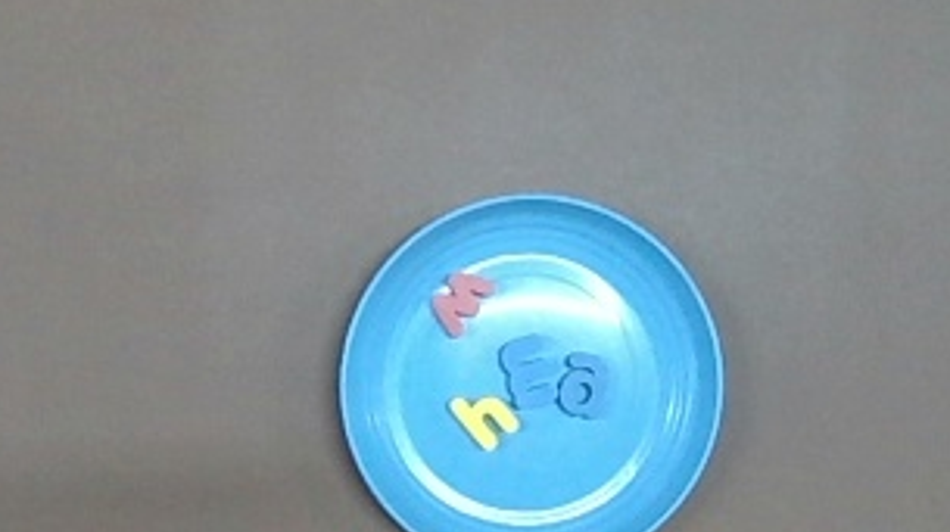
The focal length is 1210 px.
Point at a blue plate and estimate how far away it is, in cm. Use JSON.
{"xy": [531, 359], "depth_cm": 64.1}
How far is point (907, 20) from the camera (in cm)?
63.6
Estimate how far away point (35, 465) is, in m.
0.646
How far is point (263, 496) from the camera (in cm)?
64.8
